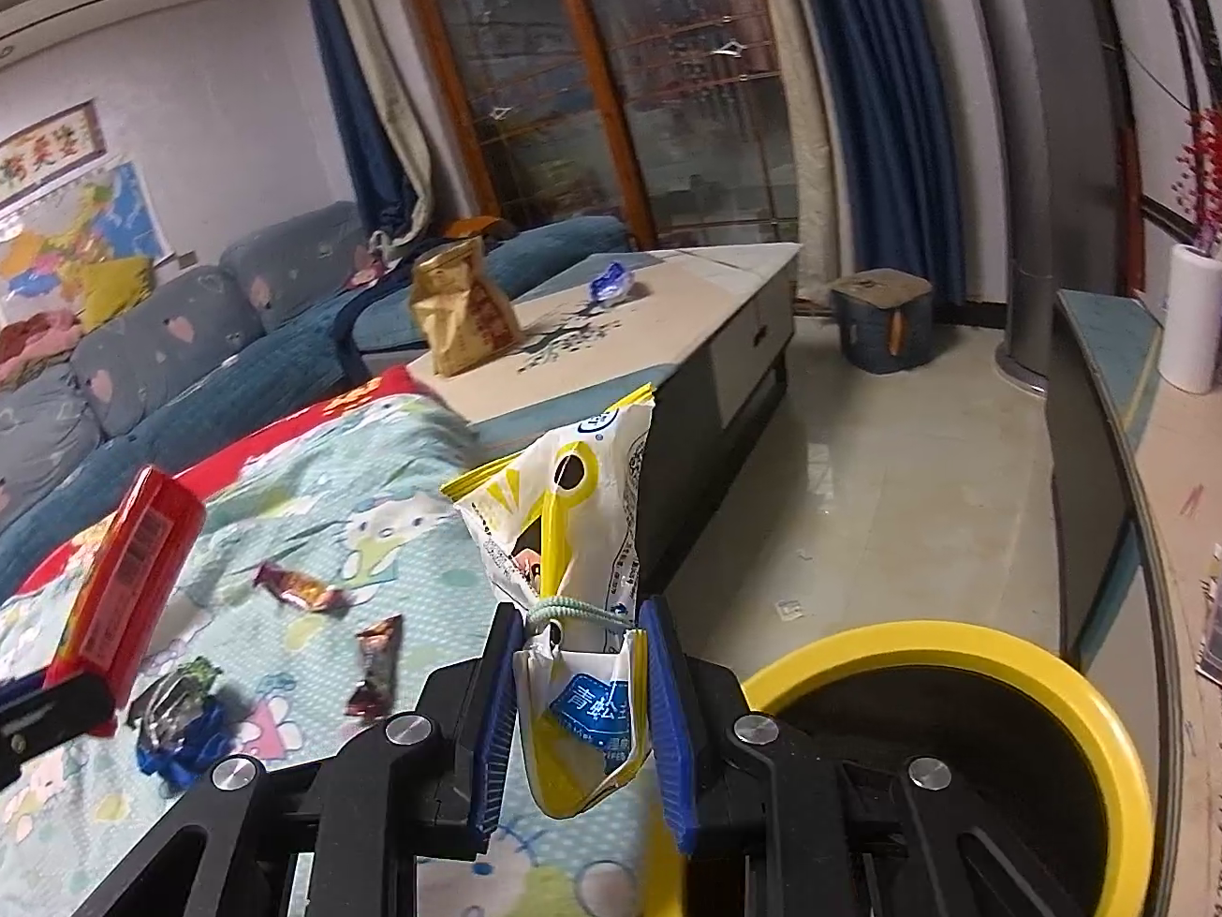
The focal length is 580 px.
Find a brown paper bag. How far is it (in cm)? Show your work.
Location: (466, 318)
Edge pixels: (418, 326), (499, 289)
Size in pixels = sqrt((499 - 418)^2 + (326 - 289)^2) = 89 px
Actual size: about 18.0 cm
Depth = focal length * actual size / size in pixels = 580 * 18.0 / 89 = 117.3 cm
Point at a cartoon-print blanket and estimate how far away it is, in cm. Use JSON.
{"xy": [346, 504], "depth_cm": 43.8}
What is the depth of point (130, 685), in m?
0.14
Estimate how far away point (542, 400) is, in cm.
91.5
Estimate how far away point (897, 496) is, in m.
1.10
